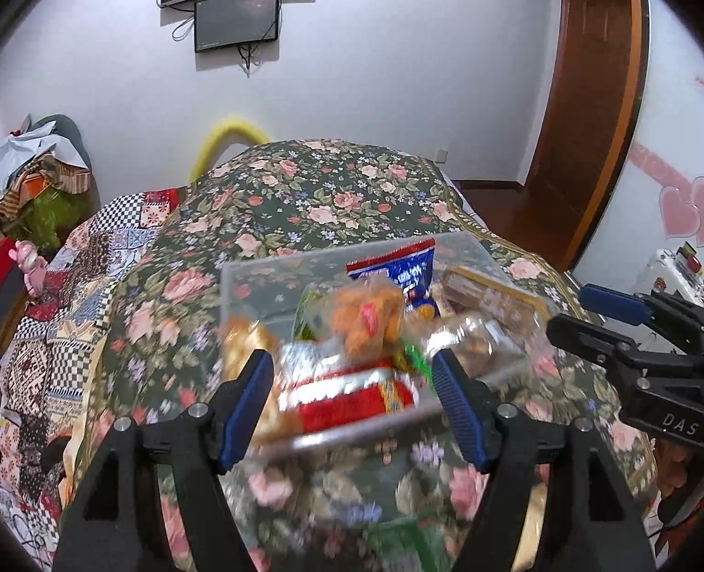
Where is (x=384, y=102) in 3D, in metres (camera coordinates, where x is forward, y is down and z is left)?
(1.334, -1.018, -0.179)

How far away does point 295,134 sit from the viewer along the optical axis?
133.7cm

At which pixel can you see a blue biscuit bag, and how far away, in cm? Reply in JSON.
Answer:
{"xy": [402, 271], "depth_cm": 25.9}

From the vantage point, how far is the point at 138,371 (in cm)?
22.9

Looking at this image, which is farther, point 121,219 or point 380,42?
point 380,42

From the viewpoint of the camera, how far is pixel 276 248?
43.3 cm

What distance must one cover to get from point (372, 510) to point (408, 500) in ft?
0.10

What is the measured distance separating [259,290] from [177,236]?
1.056ft

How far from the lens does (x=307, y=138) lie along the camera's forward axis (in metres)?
1.38

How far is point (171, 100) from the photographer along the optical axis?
37.78 inches

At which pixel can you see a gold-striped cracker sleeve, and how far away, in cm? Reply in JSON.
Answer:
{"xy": [487, 296], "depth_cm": 22.0}

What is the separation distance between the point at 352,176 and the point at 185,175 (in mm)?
1166

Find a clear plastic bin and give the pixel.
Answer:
(261,271)

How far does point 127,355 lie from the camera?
0.793 ft

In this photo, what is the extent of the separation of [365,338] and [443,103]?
1.77 metres

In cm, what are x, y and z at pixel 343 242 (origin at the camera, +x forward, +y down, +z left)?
(47.9, -7.3, 1.5)

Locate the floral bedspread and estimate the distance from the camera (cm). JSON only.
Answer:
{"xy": [331, 199], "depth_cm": 56.4}

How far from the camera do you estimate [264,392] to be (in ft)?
0.33

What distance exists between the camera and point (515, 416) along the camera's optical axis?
0.227 feet

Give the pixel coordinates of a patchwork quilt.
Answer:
(54,306)

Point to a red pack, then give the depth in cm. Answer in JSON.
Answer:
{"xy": [354, 400], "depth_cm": 18.6}

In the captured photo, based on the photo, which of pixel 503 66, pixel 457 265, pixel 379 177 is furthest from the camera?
pixel 503 66

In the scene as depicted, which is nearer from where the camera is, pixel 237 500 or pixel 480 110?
pixel 237 500
